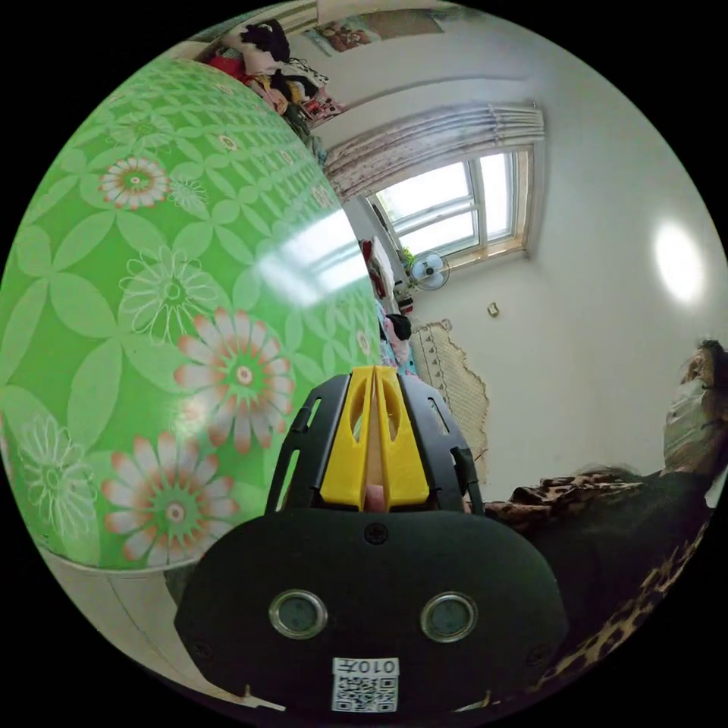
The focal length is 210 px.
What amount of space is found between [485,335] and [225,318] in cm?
291.4

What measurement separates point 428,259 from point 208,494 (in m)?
2.746

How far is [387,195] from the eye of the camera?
201.3 centimetres

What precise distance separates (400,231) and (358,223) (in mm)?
716

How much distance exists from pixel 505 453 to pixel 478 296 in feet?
6.935

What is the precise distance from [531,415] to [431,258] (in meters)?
2.160

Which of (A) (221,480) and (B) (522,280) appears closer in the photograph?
(A) (221,480)

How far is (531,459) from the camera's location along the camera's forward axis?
1.795m

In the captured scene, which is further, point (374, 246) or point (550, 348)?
point (550, 348)

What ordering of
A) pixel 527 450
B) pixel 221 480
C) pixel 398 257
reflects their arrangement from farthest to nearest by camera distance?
pixel 398 257 > pixel 527 450 > pixel 221 480

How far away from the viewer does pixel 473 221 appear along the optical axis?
235.2cm

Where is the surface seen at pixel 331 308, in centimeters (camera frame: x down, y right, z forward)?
(-10.8, -6.0, 35.2)

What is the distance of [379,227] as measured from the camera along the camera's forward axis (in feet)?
7.049

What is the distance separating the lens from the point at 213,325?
0.140m

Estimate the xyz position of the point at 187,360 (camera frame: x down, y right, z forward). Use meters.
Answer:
(-0.008, -0.121, 0.115)

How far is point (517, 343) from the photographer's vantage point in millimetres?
2272

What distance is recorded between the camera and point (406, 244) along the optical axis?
2.670 meters

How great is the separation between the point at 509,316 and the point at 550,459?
184.1cm

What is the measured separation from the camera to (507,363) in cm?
226.6

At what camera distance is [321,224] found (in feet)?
1.418

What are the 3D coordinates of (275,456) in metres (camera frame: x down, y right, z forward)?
(0.071, -0.077, 0.165)

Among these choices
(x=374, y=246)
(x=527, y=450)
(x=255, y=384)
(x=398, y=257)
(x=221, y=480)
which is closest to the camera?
(x=221, y=480)

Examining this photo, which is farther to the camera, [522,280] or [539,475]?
[522,280]
